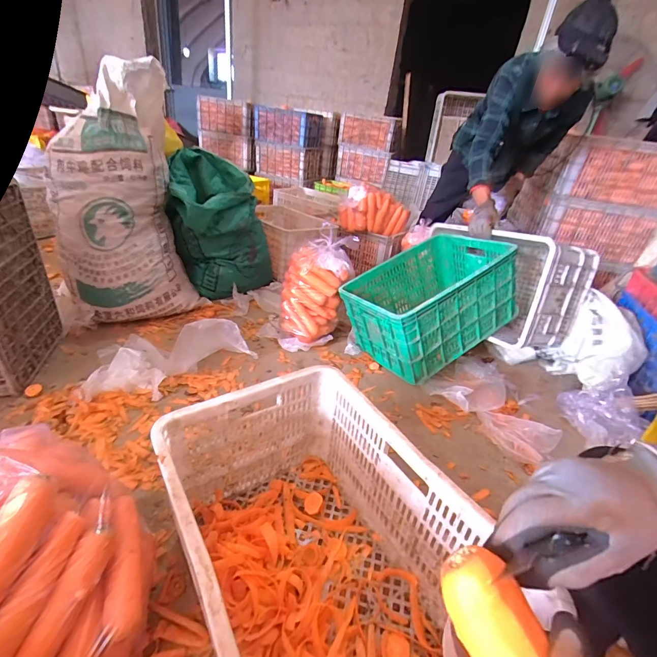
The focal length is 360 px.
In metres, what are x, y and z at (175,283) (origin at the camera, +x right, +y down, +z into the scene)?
(-0.576, -0.170, 1.342)

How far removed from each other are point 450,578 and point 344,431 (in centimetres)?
52.2

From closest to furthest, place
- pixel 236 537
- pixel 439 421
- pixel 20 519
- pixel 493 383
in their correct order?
pixel 20 519 → pixel 236 537 → pixel 439 421 → pixel 493 383

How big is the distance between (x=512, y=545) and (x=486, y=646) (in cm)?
5.9

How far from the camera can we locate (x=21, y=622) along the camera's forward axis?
0.429 m

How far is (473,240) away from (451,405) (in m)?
0.584

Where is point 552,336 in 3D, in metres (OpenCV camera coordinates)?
(0.733, 0.026, 1.166)

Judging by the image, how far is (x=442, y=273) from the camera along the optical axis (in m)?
1.400

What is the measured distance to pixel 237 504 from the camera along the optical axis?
2.423 ft

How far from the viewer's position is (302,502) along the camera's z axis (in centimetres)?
74.8

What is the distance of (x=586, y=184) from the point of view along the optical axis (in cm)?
165.3

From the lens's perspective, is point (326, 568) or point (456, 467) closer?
point (326, 568)

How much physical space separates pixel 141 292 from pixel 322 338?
2.094 feet

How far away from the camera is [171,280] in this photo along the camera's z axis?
1.325 metres

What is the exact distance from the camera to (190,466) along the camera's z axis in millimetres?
657

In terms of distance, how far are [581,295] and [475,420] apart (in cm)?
56.0

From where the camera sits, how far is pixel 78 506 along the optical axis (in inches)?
19.91

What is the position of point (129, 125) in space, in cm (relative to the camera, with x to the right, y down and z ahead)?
(-61.9, -63.4, 111.1)

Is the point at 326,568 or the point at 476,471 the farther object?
the point at 476,471

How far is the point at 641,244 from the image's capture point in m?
1.654

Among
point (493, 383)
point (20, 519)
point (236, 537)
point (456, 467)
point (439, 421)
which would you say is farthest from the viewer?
point (493, 383)

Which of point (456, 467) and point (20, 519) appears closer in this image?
point (20, 519)

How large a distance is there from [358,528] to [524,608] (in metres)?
0.566
